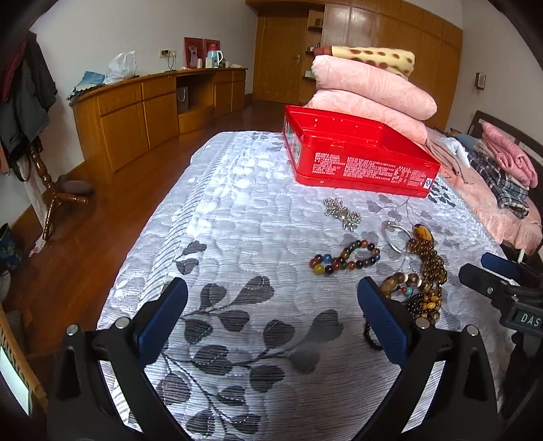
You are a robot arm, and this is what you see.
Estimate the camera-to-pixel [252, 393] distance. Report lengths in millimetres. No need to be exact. Roughly 95mm.
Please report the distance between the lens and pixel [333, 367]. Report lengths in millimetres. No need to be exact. Roughly 110mm.
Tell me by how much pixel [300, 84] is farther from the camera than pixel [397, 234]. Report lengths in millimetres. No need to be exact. Roughly 2992mm.
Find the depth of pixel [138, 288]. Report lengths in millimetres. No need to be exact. Roughly 138mm.
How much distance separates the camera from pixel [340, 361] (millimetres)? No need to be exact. Roughly 113mm.
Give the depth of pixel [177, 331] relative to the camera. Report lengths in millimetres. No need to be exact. Roughly 119mm.
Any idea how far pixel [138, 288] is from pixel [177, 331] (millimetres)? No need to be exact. Roughly 52mm.
